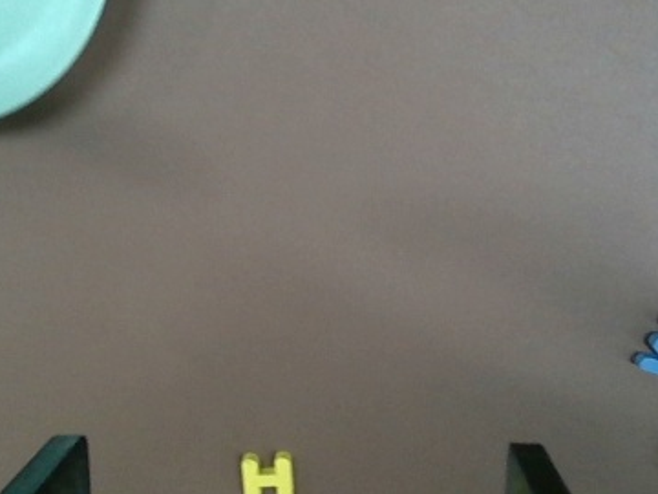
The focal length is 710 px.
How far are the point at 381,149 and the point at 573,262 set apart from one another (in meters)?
0.132

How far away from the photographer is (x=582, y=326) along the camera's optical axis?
42.5 cm

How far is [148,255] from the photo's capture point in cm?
40.7

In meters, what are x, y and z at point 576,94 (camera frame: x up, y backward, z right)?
(0.083, -0.379, 0.135)

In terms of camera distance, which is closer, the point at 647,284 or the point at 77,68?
the point at 77,68

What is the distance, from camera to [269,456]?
17.79 inches

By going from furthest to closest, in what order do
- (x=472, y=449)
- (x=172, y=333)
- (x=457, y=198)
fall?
(x=472, y=449)
(x=172, y=333)
(x=457, y=198)

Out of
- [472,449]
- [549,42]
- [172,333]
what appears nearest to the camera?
[549,42]

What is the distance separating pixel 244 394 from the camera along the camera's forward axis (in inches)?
17.22

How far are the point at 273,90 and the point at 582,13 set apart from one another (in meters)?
0.169

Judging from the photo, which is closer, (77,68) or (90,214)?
(77,68)

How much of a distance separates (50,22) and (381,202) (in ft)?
0.648

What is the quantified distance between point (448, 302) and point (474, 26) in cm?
15.8

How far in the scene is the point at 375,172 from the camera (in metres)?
0.392

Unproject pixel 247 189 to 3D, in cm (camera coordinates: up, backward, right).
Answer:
(3.2, -39.5, -4.5)

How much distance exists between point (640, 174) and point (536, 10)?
4.39 inches

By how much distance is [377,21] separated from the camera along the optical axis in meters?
0.366

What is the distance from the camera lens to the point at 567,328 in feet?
1.397

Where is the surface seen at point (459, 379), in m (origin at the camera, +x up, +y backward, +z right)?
(-0.081, -0.436, 0.080)

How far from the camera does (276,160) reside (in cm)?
38.9

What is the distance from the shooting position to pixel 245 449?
450 mm

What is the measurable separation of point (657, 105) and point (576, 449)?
22.0cm

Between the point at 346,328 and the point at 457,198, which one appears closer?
the point at 457,198
